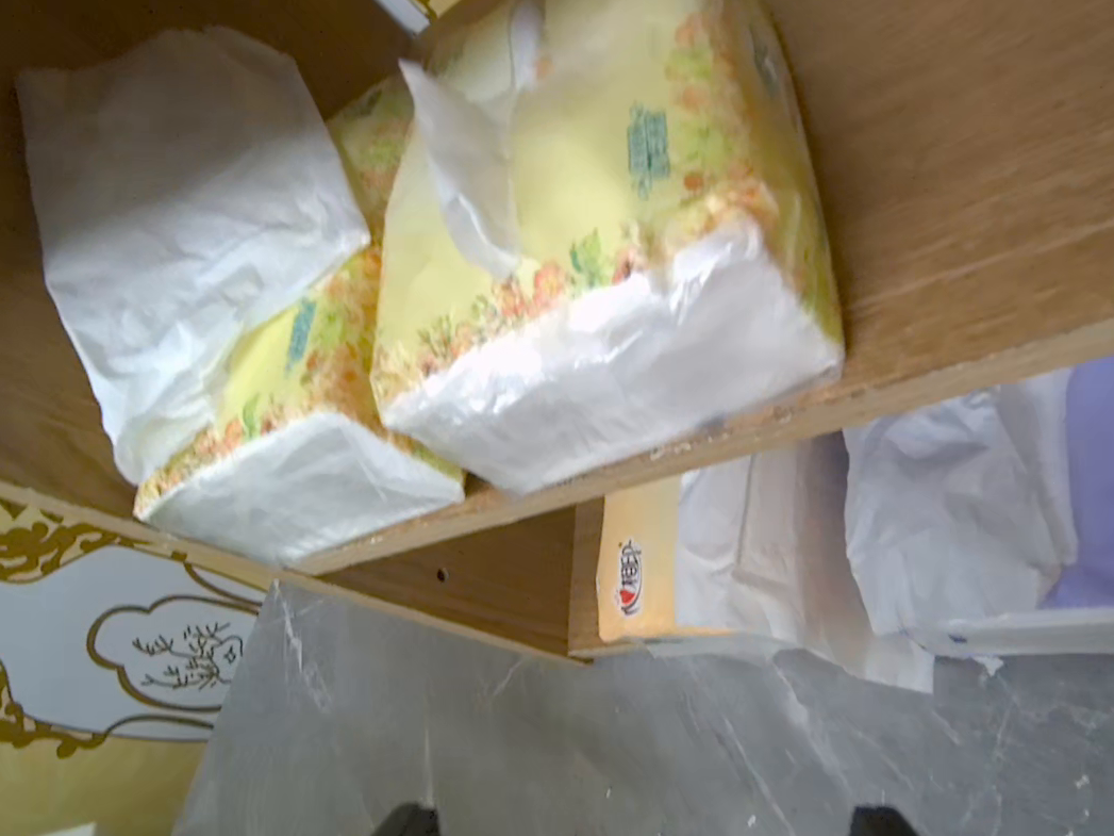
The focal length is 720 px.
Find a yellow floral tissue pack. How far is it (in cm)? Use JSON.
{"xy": [604, 242], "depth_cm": 12.9}
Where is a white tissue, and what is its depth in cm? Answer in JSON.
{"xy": [186, 176], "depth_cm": 20.0}
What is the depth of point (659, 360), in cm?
13.7
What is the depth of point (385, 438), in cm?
16.7
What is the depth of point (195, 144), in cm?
20.4
